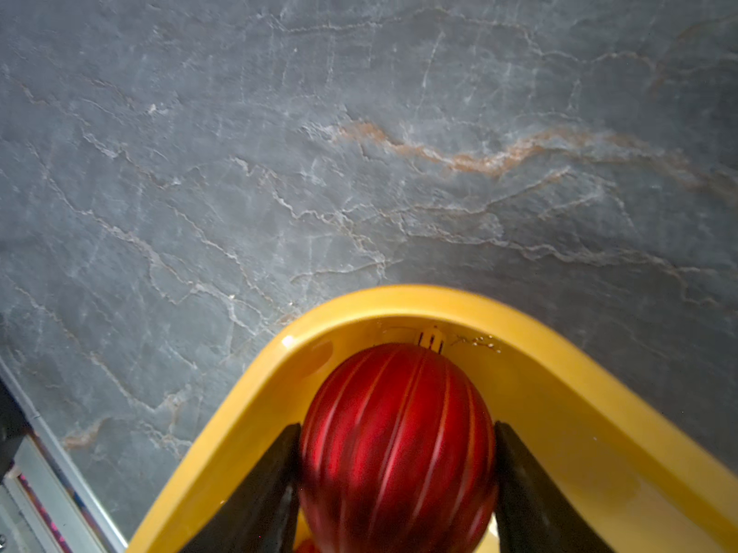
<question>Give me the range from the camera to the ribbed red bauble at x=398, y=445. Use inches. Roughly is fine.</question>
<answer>~3 in.</answer>
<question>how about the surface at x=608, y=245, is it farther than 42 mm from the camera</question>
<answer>Yes.</answer>
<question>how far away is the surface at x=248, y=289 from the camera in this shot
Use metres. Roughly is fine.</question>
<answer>~0.16 m.</answer>
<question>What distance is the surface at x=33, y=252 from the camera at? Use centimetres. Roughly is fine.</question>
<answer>~22 cm.</answer>
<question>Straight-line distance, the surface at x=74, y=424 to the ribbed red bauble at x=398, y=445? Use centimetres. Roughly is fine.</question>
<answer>~23 cm.</answer>
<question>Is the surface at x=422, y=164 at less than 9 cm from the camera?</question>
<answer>No.</answer>
